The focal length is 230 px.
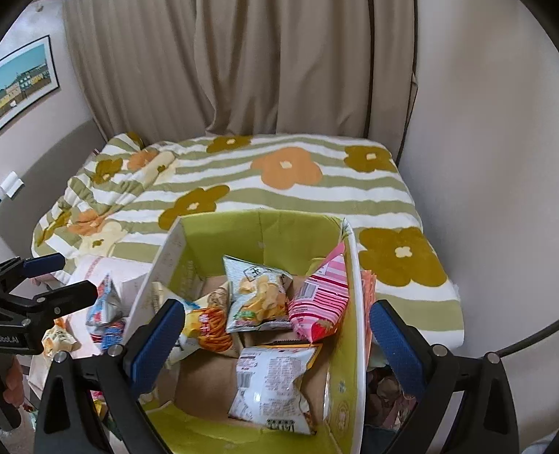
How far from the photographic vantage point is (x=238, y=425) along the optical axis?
20.9 centimetres

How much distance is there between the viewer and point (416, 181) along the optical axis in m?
1.00

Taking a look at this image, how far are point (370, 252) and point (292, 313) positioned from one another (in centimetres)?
40.4

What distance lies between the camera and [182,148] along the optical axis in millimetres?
1202

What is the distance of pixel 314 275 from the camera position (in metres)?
0.26

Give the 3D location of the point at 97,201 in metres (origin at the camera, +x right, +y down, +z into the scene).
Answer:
(-0.922, -0.142, 0.861)

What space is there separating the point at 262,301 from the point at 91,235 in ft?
3.07

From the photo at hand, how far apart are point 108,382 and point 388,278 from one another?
1.816 feet

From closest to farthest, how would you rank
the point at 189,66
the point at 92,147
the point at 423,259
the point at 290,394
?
1. the point at 290,394
2. the point at 423,259
3. the point at 189,66
4. the point at 92,147

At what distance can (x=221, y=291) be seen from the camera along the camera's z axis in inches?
11.47

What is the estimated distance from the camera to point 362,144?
42.56 inches

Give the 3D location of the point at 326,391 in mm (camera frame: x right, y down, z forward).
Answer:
(64, 218, 236)

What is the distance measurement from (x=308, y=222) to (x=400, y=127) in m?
1.15

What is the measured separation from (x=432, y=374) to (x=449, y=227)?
89.5 centimetres

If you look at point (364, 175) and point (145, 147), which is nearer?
point (364, 175)

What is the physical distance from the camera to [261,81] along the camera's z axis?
1.05 metres

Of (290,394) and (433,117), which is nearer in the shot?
(290,394)

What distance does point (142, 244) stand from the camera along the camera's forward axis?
67.7 centimetres

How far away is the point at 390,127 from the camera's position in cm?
110.7

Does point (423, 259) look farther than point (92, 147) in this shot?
No

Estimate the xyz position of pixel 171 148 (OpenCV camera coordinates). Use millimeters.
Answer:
(-632, -470, 1166)

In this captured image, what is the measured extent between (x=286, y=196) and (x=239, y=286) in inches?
21.04

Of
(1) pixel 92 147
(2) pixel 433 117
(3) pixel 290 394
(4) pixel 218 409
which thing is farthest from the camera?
(1) pixel 92 147
